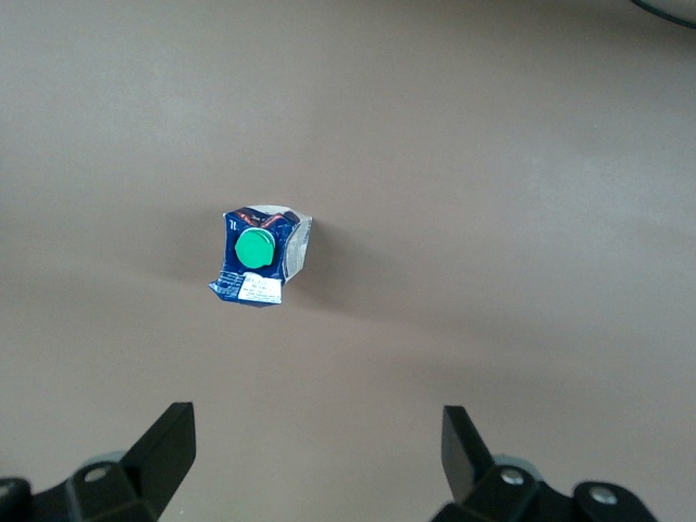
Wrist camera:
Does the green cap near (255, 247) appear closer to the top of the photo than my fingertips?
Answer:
yes
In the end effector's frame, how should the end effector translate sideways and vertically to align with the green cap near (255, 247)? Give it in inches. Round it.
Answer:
left by 3 inches, up by 2 inches
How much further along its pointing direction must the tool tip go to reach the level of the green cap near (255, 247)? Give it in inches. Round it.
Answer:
8 inches
